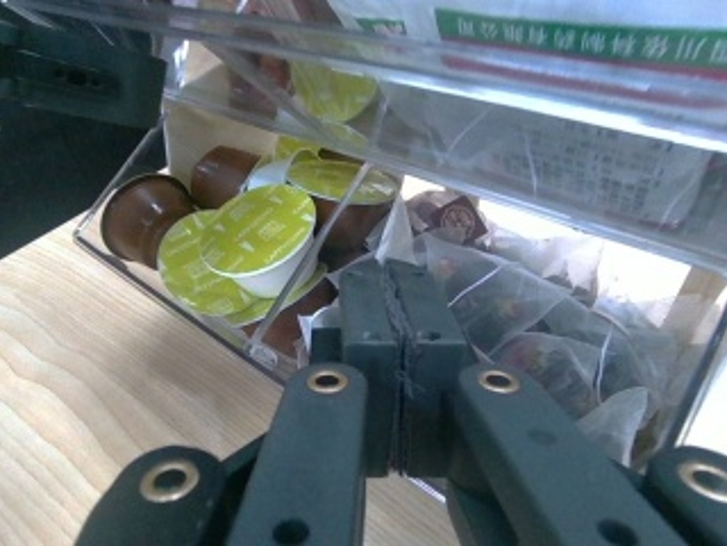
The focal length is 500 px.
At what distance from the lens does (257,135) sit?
0.269m

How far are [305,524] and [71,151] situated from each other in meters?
1.096

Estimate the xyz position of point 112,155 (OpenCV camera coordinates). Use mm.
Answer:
(-524, -244, 1002)

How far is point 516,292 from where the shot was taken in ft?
0.609

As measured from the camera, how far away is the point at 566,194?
0.136 m

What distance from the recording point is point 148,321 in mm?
302

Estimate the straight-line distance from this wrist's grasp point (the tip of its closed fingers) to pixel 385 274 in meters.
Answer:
0.007

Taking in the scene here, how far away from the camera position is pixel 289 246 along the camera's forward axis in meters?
0.198

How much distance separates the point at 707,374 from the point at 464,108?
0.094m

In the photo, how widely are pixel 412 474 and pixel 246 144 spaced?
228 mm

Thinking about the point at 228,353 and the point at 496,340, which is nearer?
the point at 496,340

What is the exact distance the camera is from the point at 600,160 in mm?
117

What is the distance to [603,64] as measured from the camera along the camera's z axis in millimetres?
94

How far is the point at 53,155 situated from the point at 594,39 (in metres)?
1.073

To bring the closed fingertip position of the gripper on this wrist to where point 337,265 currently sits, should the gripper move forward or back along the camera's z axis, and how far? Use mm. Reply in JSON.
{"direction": "forward", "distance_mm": 97}

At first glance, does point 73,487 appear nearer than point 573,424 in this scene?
No

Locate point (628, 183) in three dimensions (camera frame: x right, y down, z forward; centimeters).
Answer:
(6.3, -2.1, 12.0)

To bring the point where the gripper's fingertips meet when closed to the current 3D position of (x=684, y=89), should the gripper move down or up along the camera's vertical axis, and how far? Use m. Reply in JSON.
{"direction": "up", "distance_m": 0.039}

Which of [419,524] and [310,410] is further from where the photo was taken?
[419,524]

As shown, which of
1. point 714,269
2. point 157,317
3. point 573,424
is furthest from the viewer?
point 157,317

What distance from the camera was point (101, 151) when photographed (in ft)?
3.226

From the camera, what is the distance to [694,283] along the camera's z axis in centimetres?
22.7

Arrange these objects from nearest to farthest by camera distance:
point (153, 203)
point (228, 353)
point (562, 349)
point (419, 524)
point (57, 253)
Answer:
point (562, 349)
point (419, 524)
point (153, 203)
point (228, 353)
point (57, 253)

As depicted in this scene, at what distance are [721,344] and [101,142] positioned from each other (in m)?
1.090

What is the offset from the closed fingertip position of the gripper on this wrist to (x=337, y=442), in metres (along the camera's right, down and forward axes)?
(-0.007, 0.014, -0.054)

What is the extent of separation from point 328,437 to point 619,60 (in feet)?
0.278

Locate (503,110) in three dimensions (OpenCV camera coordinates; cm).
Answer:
(3.5, -4.1, 12.5)
